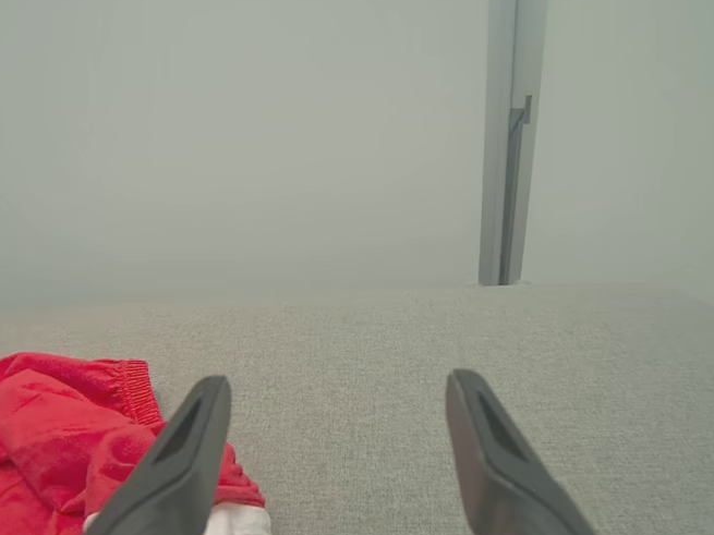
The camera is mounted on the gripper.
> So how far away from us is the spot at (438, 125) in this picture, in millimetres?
778 mm
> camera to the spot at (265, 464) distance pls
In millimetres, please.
293 mm
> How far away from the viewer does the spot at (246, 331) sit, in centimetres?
45.4 cm
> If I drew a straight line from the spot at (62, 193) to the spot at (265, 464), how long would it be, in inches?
27.7 in
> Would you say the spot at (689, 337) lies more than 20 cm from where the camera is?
yes
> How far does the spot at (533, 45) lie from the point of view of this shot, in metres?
0.740 m
